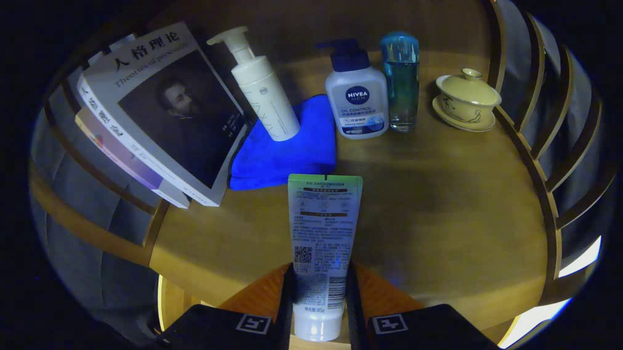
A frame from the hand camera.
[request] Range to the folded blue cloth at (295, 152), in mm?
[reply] 227 millimetres.
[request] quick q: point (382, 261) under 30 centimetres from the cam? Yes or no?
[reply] Yes.
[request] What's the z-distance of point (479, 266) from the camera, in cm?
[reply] 10.9 centimetres.
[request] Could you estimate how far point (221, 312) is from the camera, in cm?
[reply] 6.1 centimetres.
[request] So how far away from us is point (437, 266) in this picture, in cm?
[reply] 12.8 centimetres.
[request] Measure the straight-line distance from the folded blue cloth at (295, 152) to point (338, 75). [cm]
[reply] 10.8 centimetres.
